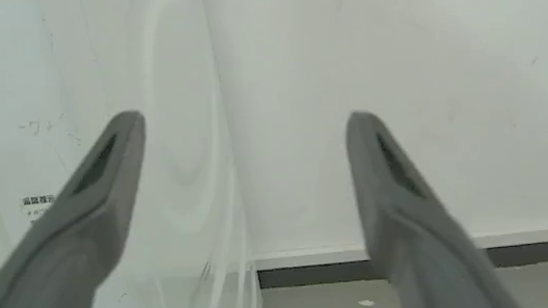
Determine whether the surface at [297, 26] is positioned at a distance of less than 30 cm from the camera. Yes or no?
No

